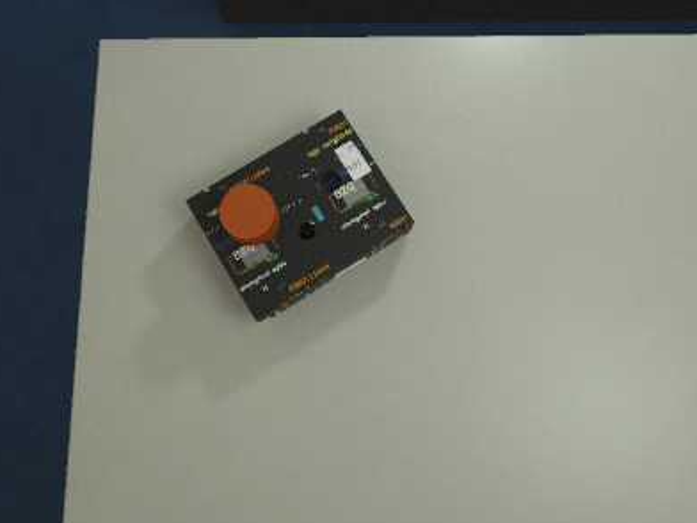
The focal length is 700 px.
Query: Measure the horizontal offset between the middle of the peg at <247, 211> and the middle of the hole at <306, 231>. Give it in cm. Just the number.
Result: 4.3
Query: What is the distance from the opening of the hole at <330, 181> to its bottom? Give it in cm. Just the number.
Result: 1.2
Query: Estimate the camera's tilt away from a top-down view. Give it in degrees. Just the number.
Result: 8
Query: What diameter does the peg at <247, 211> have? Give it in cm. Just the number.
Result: 4.2
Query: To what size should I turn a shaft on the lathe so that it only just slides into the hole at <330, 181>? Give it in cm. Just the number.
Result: 1.7
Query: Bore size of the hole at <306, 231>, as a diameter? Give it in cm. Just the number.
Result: 1.4
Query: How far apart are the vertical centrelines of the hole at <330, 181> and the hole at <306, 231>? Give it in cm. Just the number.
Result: 4.4
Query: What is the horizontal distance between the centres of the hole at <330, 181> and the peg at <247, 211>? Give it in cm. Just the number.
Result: 6.8
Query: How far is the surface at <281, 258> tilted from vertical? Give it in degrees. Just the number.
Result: 90
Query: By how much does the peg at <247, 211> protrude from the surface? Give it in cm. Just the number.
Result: 3.2
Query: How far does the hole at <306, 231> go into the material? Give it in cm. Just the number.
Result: 2.7
